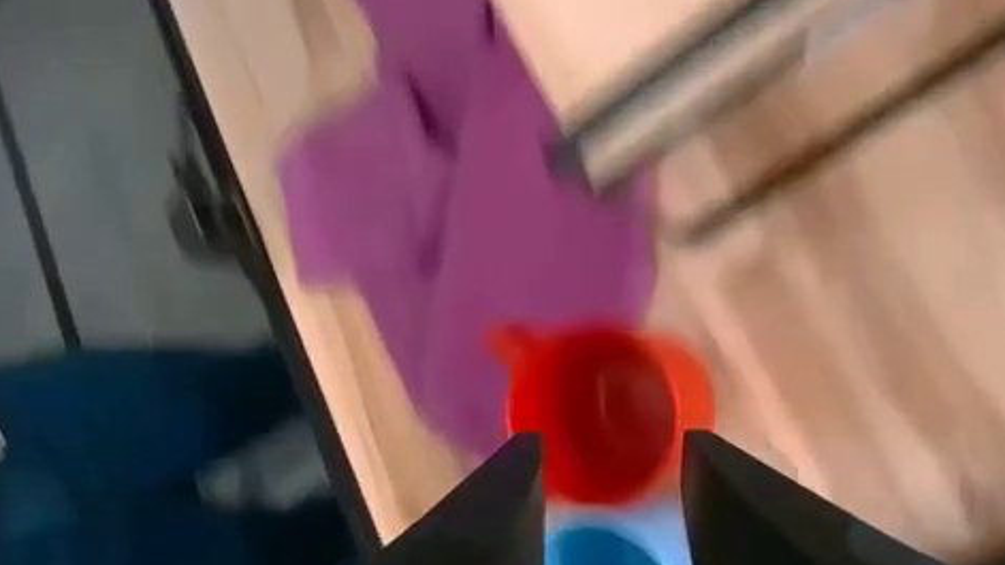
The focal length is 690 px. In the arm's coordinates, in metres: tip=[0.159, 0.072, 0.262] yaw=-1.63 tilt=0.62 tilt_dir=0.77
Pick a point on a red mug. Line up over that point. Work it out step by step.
Red mug: at (602, 408)
Where the gripper would land: (827, 395)
Error right in the image ≈ -0.122 m
Error up in the image ≈ -0.009 m
Image right, in the arm's axes = (cos(yaw), sin(yaw)) = (cos(-1.63), sin(-1.63)) = (-0.059, -0.998)
Image up, in the arm's axes = (-sin(yaw), cos(yaw)) = (0.998, -0.059)
Move = error right × image right + error up × image up = -0.122 × (-0.059, -0.998) + (-0.009) × (0.998, -0.059) = (-0.002, 0.122) m
Goal = tip + move = (0.159, 0.072) + (-0.002, 0.122) = (0.157, 0.194) m
Length of the move = √((-0.002)² + 0.122²) = 0.122 m
Lined up already (within 0.02 m)? 0.122 ≥ 0.02, so no
